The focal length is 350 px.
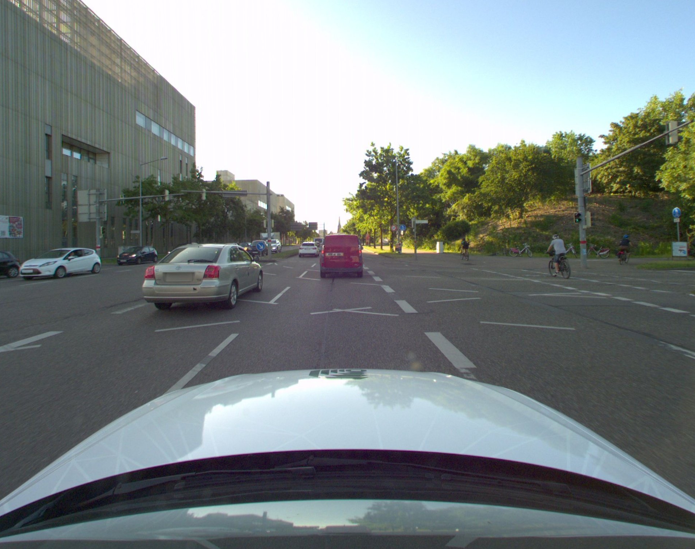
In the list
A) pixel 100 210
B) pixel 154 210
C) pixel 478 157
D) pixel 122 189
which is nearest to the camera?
pixel 100 210

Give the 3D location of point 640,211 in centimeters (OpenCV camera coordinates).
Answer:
(2749, -596, 3379)

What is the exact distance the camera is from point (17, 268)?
1807cm

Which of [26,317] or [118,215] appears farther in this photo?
[118,215]

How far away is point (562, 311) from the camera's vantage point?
23.7 ft

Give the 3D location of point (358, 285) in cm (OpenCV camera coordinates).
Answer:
(33, 34, 1155)

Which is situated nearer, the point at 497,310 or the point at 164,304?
the point at 164,304

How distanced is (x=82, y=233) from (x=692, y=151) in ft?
165

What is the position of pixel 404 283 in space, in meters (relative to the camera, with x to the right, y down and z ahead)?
(1.89, 0.26, 12.08)

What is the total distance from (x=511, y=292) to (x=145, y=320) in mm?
8987

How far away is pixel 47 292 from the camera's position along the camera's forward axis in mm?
10798

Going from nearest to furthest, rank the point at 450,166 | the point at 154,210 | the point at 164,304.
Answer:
the point at 164,304
the point at 154,210
the point at 450,166

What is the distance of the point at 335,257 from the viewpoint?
536 inches

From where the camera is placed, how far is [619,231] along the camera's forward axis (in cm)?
3123

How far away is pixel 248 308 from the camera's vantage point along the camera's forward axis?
777 centimetres

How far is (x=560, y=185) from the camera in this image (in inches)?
1384

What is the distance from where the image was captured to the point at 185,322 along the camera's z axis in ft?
21.3

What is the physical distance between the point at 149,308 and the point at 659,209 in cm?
4334

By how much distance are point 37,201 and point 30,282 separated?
71.8ft

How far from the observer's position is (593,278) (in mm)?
13295

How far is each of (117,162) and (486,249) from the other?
42.9 m

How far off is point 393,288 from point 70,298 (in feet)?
30.2
